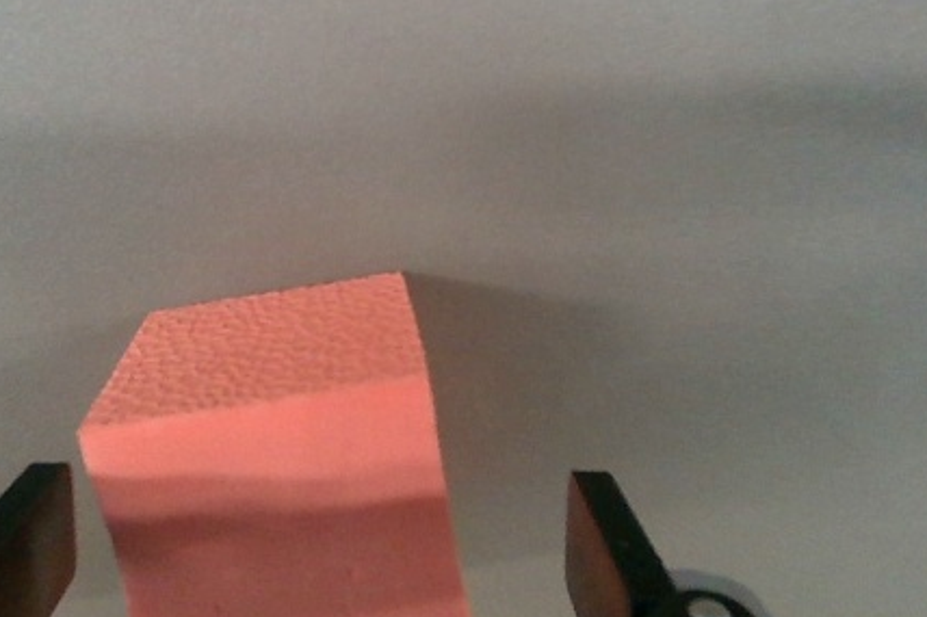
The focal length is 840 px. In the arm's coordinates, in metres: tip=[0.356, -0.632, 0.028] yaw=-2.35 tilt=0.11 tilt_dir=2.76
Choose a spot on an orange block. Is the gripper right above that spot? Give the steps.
Orange block: at (284, 499)
Where the gripper would land: (322, 512)
Offset right in the image ≈ -0.005 m
Offset up in the image ≈ 0.018 m
Image right, in the arm's axes = (cos(yaw), sin(yaw)) = (cos(-2.35), sin(-2.35)) = (-0.703, -0.711)
Image up, in the arm's axes = (-sin(yaw), cos(yaw)) = (0.711, -0.703)
Move = offset right × image right + offset up × image up = -0.005 × (-0.703, -0.711) + 0.018 × (0.711, -0.703) = (0.016, -0.009) m
Target = tip + move = (0.356, -0.632) + (0.016, -0.009) = (0.372, -0.641) m
Distance to move = √(0.016² + (-0.009)²) = 0.018 m
Lined up (within 0.02 m)? 0.018 < 0.02, so yes
